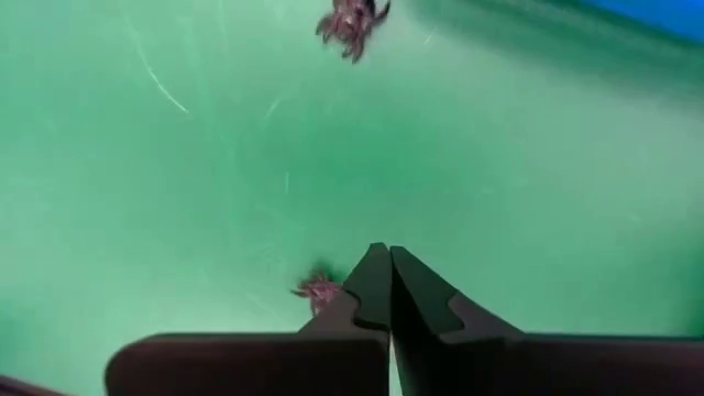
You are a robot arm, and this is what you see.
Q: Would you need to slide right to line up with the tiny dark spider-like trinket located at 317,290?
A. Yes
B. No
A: B
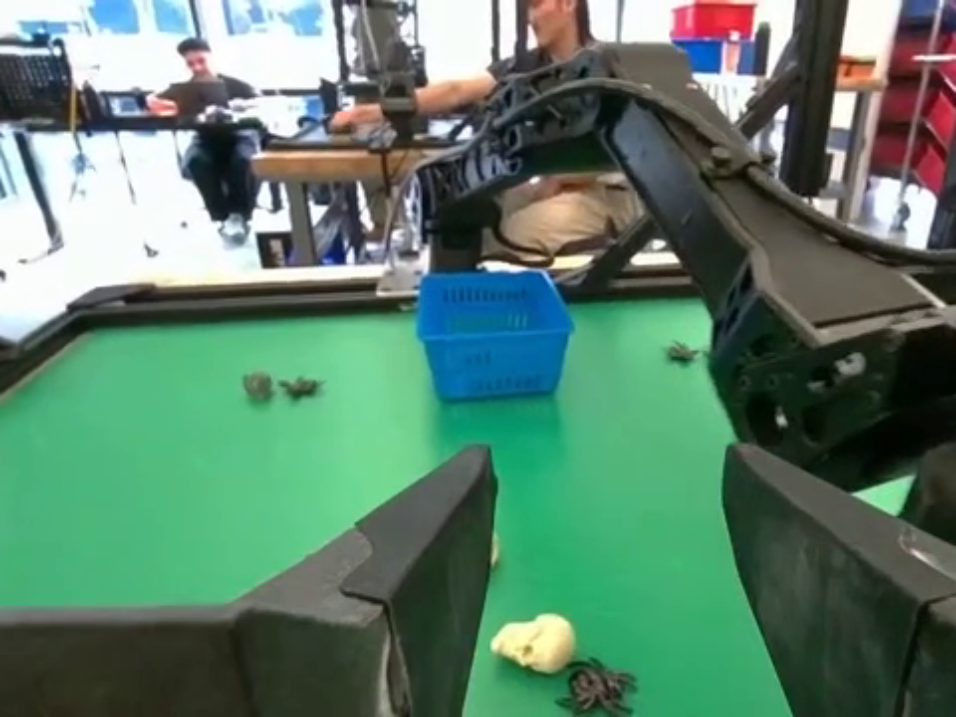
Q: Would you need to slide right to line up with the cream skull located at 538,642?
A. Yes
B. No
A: B
